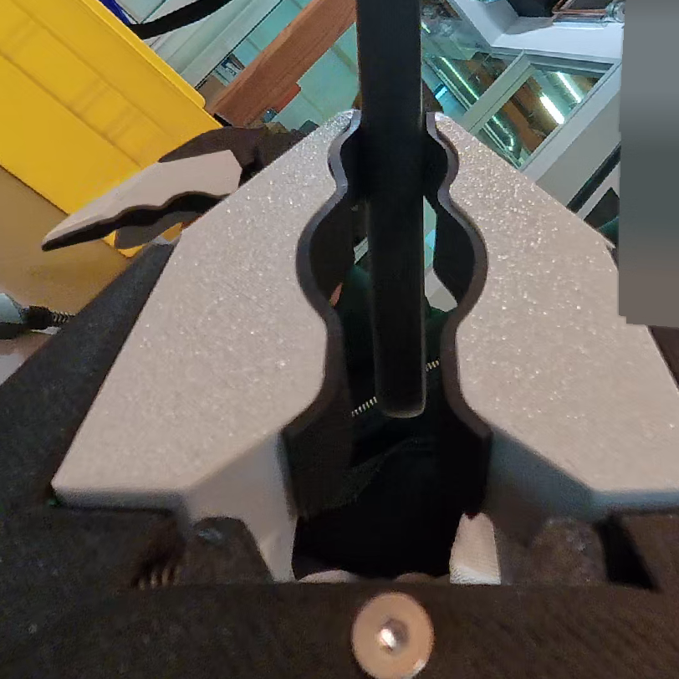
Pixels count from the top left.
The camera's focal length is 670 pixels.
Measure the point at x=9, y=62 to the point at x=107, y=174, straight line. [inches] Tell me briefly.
Roughly 3.1 inches.
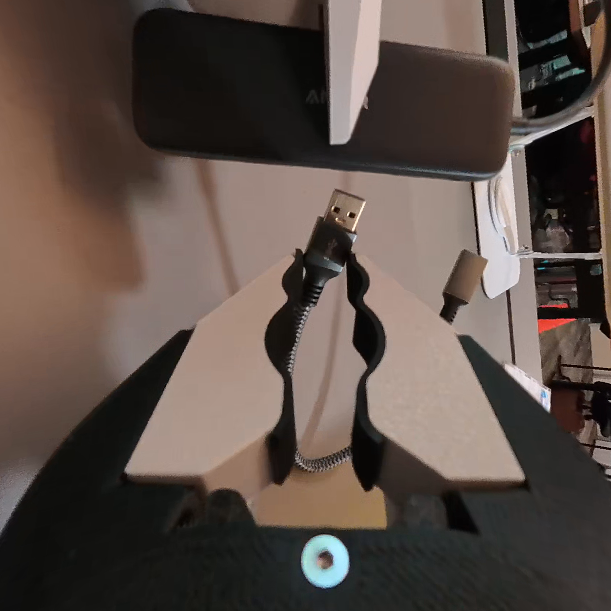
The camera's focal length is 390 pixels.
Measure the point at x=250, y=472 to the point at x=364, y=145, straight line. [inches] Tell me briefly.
Roughly 3.9 inches.
